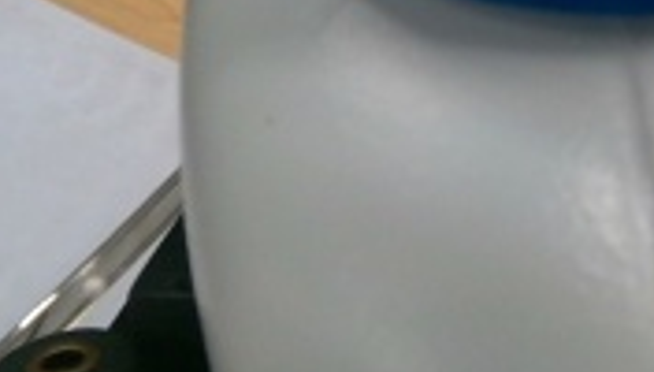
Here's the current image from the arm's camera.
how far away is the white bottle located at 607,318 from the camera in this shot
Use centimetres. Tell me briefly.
Roughly 5.8 cm.
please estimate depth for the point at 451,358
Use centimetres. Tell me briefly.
Looks like 6.1 cm.
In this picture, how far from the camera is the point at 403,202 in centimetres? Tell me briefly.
Approximately 6.5 cm.
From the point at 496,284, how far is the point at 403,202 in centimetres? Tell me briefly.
About 1.0 cm, straight-line.
